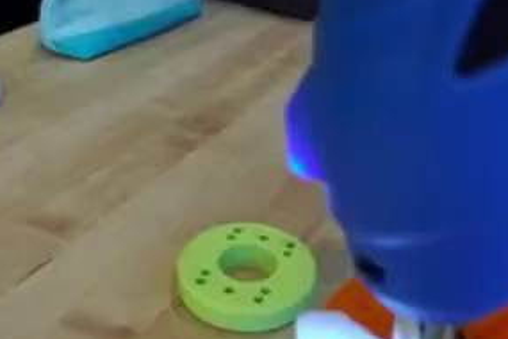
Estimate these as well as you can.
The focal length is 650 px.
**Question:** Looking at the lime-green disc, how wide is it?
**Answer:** 0.087 m

